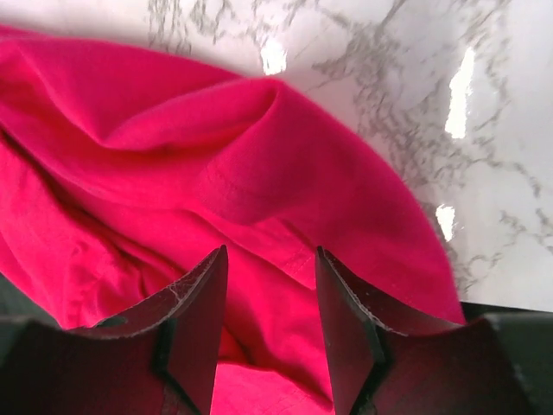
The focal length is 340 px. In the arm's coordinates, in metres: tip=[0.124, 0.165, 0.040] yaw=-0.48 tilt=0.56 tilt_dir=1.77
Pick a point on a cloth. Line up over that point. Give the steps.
Cloth: at (147, 159)
Spot straight below the gripper: (285, 235)
Error right in the image: about -0.065 m
Error up in the image: about 0.035 m
Image right, in the arm's axes = (cos(yaw), sin(yaw)) = (cos(-0.48), sin(-0.48)) = (0.887, -0.462)
Image up, in the arm's axes = (-sin(yaw), cos(yaw)) = (0.462, 0.887)
Move = error right * image right + error up * image up = -0.065 * (0.887, -0.462) + 0.035 * (0.462, 0.887) = (-0.041, 0.061) m
Target = tip + move = (0.124, 0.165) + (-0.041, 0.061) = (0.083, 0.226) m
Distance to move = sqrt((-0.041)^2 + 0.061^2) = 0.073 m
Lined up before the move (within 0.02 m)? 0.073 >= 0.02, so no
